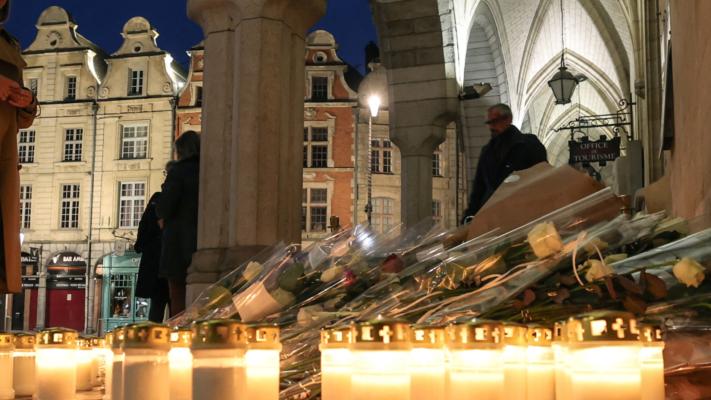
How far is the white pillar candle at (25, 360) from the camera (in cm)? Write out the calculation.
Opposite edges: (23, 331), (23, 395)
Real size ≈ 24.3 cm
Size in pixels = 395 - 331 = 64 px
Focal length ≈ 910 px
Depth = focal length × real size / size in pixels = 910 × 24.3 / 64 = 345.5 cm
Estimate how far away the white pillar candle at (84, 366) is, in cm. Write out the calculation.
Opposite edges: (84, 336), (85, 390)
Real size ≈ 23.0 cm
Size in pixels = √((85 - 84)² + (390 - 336)²) = 54 px
Depth = focal length × real size / size in pixels = 910 × 23.0 / 54 = 387.6 cm
